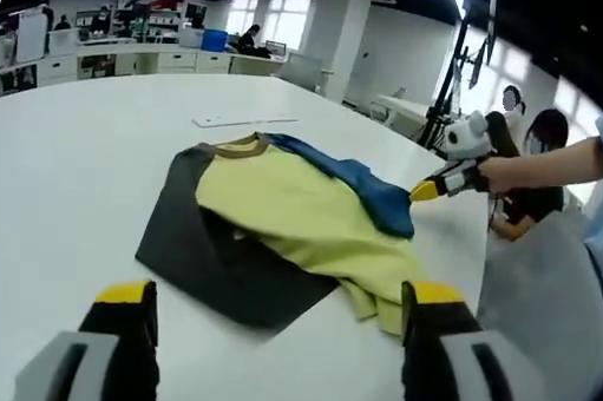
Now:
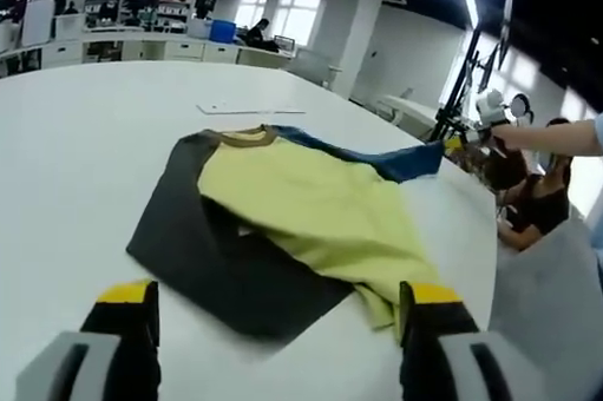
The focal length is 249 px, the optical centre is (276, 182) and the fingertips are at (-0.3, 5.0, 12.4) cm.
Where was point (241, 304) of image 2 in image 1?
[237, 299]
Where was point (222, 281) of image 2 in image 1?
[220, 280]
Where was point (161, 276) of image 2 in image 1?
[166, 278]
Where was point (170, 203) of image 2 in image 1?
[171, 214]
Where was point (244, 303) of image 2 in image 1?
[240, 299]
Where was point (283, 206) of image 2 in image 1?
[274, 212]
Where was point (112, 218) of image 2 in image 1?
[120, 229]
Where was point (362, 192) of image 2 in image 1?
[350, 196]
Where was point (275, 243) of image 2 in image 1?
[267, 245]
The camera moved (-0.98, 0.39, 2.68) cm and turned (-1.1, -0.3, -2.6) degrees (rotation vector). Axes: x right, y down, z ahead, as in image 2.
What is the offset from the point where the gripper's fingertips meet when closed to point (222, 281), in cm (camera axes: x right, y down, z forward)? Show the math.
Same point in image 1: (220, 280)
Lens distortion: small
Corrected for the turn = (220, 280) rotated by (1.1, 0.3, 2.6) degrees = (218, 272)
Disparity in y = 272 - 281 = -9 px, too small to triangulate
Depth ~ 17.9 cm
Right of the camera ~ -4.2 cm
Down from the camera ~ 7.7 cm
Offset = (right, down, depth) - fingertips = (-4.2, 7.7, 17.9) - (-0.3, 5.0, 12.4) = (-3.9, 2.7, 5.5) cm
Between the fingers? no
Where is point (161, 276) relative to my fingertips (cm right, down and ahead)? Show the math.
Same point in image 1: (166, 278)
Lens distortion: too large to triangulate
Depth ~ 16.8 cm
Right of the camera ~ -8.9 cm
Down from the camera ~ 7.3 cm
Offset = (right, down, depth) - fingertips = (-8.9, 7.3, 16.8) - (-0.3, 5.0, 12.4) = (-8.6, 2.3, 4.4) cm
Between the fingers? no
